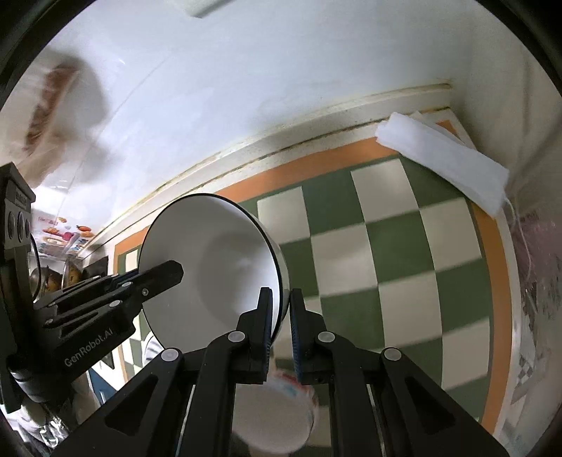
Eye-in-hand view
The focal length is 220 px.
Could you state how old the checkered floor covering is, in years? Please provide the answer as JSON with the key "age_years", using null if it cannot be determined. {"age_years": null}
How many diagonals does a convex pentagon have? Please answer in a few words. Five diagonals
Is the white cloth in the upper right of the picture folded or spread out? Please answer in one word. Folded
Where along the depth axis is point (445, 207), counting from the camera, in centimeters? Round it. Maybe 22 cm.
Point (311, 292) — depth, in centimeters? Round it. 28 cm from the camera.
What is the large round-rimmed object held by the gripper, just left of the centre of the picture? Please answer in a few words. A white cup or similar container
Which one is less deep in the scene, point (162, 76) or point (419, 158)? Point (162, 76).
